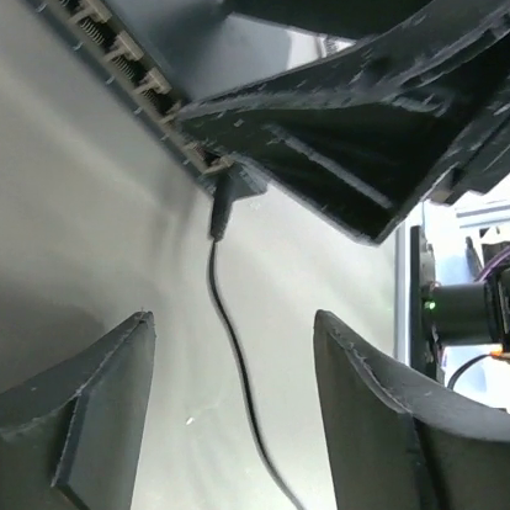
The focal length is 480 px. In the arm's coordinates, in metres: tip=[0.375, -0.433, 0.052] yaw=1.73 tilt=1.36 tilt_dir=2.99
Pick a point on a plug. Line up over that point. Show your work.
Plug: at (226, 189)
Where the gripper would land: (155, 333)
Error right in the image ≈ 0.020 m
Error up in the image ≈ 0.060 m
Image right, in the arm's axes = (cos(yaw), sin(yaw)) = (cos(1.73), sin(1.73)) = (-0.159, 0.987)
Image up, in the arm's axes = (-sin(yaw), cos(yaw)) = (-0.987, -0.159)
Move = error right × image right + error up × image up = 0.020 × (-0.159, 0.987) + 0.060 × (-0.987, -0.159) = (-0.062, 0.010) m
Goal = tip + move = (0.375, -0.433) + (-0.062, 0.010) = (0.313, -0.423) m
Distance to move = √((-0.062)² + 0.010²) = 0.063 m
Lined up before the move (within 0.02 m)? 0.063 ≥ 0.02, so no
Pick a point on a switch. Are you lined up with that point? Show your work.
Switch: at (152, 20)
Where the gripper would land: (155, 333)
Error right in the image ≈ -0.039 m
Error up in the image ≈ 0.091 m
Image right, in the arm's axes = (cos(yaw), sin(yaw)) = (cos(1.73), sin(1.73)) = (-0.159, 0.987)
Image up, in the arm's axes = (-sin(yaw), cos(yaw)) = (-0.987, -0.159)
Move = error right × image right + error up × image up = -0.039 × (-0.159, 0.987) + 0.091 × (-0.987, -0.159) = (-0.084, -0.053) m
Goal = tip + move = (0.375, -0.433) + (-0.084, -0.053) = (0.291, -0.486) m
Distance to move = √((-0.084)² + (-0.053)²) = 0.099 m
Lined up (within 0.02 m)? 0.099 ≥ 0.02, so no
